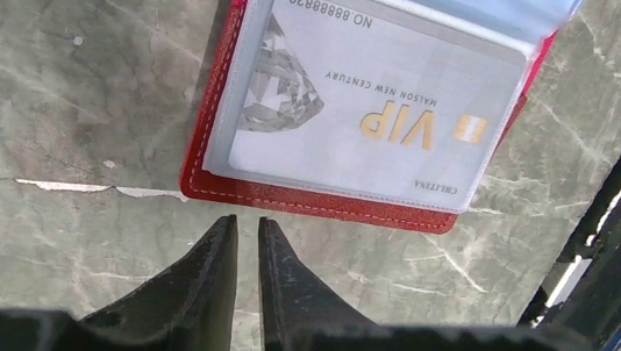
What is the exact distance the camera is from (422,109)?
15.6cm

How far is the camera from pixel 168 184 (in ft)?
0.50

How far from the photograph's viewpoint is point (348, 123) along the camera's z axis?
14.8cm

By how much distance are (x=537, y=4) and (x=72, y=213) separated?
151mm

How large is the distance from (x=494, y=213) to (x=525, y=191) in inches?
0.57

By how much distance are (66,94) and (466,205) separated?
0.437ft

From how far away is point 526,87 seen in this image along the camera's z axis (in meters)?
0.17

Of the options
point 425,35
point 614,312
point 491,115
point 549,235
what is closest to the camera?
point 425,35

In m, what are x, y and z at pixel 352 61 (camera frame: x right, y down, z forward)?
(0.012, -0.032, 0.141)

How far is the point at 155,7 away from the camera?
12.5cm

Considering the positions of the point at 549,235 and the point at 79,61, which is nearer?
the point at 79,61

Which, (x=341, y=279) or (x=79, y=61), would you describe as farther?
(x=341, y=279)

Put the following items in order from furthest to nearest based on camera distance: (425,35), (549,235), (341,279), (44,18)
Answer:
1. (549,235)
2. (341,279)
3. (425,35)
4. (44,18)

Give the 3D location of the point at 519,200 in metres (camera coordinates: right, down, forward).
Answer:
(0.082, 0.010, 0.206)

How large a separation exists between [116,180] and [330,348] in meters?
0.13

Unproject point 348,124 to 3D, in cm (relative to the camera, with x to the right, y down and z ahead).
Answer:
(1.1, -1.5, 14.8)

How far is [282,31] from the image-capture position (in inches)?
5.13

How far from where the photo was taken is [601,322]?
0.27m

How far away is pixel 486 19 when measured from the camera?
150 millimetres

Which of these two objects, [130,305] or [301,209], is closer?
[130,305]

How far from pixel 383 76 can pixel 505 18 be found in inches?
1.61

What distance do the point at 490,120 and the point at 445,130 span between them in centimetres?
1.6

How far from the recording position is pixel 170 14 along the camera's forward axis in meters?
0.13
